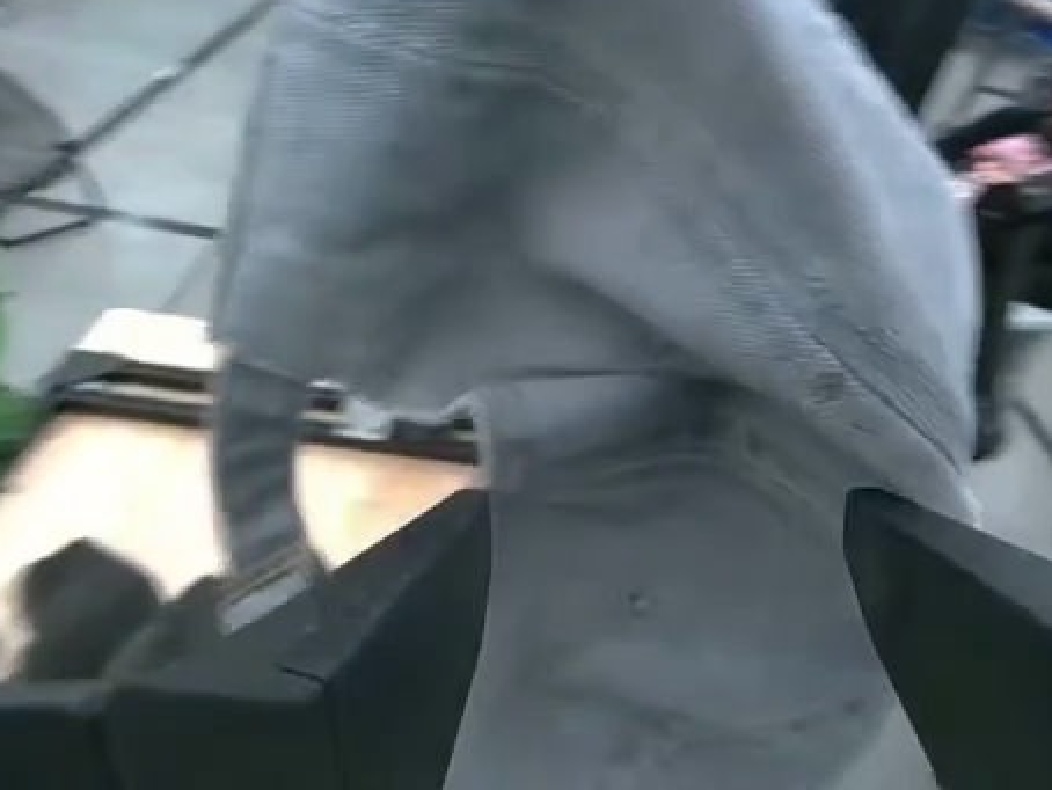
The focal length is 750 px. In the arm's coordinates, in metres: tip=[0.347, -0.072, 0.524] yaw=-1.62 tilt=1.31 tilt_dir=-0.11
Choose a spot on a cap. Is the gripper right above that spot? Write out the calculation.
Cap: pixel (631, 350)
Where the gripper would land: (586, 685)
Gap right in the picture ≈ -0.006 m (as if seen from straight overhead; perspective puts the point's pixel right of the landing spot)
Gap up in the picture ≈ 0.024 m
Picture right, in the arm's axes = (cos(yaw), sin(yaw)) = (cos(-1.62), sin(-1.62)) = (-0.049, -0.999)
Picture up, in the arm's axes = (-sin(yaw), cos(yaw)) = (0.999, -0.049)
Move = gap right · picture right + gap up · picture up = -0.006 · (-0.049, -0.999) + 0.024 · (0.999, -0.049) = (0.024, 0.005) m
Target = tip + move = (0.347, -0.072) + (0.024, 0.005) = (0.371, -0.067) m
Distance to move = √(0.024² + 0.005²) = 0.025 m
Lined up (within 0.02 m)? 0.025 ≥ 0.02, so no
